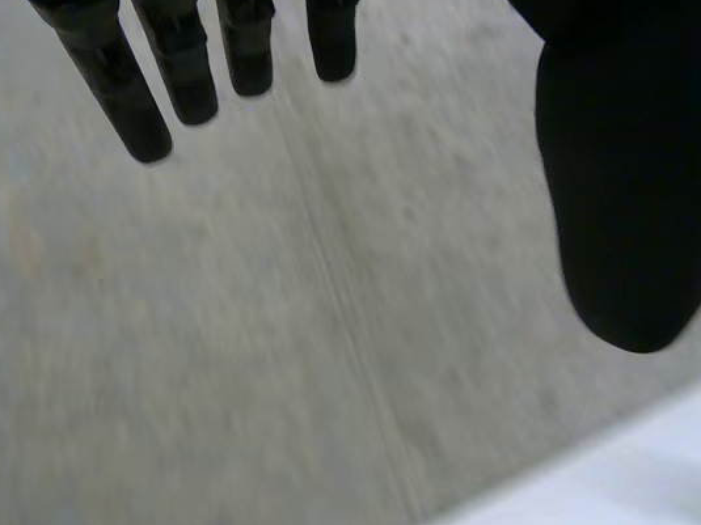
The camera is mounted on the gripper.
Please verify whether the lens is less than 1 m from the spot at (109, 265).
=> Yes
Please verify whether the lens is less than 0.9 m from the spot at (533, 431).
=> Yes
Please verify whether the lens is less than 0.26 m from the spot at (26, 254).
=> No
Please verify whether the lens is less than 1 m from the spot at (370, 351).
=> Yes
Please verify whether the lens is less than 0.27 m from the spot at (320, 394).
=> No
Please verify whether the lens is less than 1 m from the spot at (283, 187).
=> Yes
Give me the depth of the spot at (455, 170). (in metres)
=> 0.665 m
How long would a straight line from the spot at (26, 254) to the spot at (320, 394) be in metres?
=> 0.337 m
